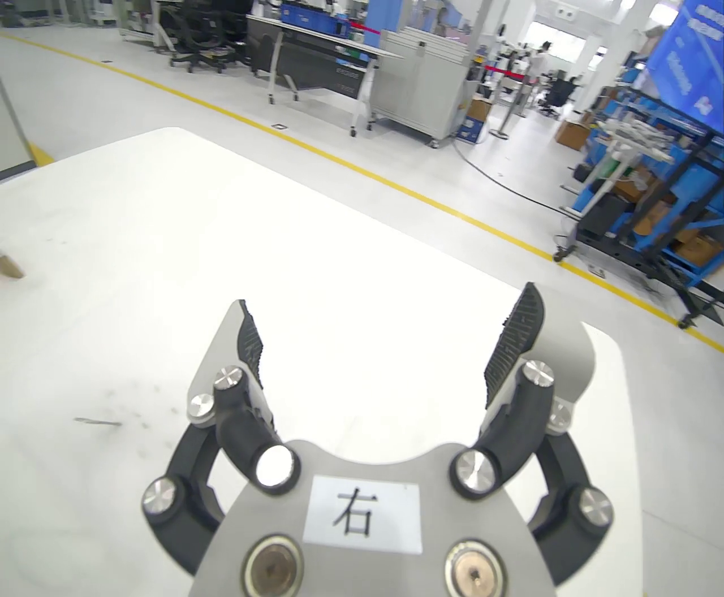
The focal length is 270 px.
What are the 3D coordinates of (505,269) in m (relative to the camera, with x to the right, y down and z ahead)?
(0.890, -0.115, 1.739)

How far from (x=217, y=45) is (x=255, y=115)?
1.941 meters

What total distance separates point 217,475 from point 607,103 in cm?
721.4

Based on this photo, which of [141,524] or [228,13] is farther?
[228,13]

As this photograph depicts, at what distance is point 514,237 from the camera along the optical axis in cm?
202.8

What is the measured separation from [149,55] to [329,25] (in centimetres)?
324.4

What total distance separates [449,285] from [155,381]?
1.298 ft

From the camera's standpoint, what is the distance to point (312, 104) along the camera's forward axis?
10.292 feet

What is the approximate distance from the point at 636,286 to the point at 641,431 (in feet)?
4.218

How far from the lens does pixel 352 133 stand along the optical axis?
271.4 centimetres

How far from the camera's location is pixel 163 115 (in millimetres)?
2311

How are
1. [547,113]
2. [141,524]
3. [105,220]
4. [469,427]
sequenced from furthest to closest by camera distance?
[547,113] > [105,220] > [469,427] > [141,524]

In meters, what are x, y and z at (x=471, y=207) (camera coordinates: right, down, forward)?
(0.854, -0.663, 2.211)

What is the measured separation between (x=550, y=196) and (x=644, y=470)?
8.242 feet

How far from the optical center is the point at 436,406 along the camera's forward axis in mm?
298

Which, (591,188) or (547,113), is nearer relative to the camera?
(591,188)

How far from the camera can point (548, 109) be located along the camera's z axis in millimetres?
5433

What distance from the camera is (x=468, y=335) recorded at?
37.2 centimetres

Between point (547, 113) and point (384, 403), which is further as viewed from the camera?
point (547, 113)

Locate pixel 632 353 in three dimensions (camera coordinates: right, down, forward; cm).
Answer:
(150.8, 37.3, 146.3)

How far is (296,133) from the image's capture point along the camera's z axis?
2505mm

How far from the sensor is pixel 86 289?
0.298m

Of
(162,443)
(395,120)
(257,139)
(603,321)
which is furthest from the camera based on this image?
(395,120)
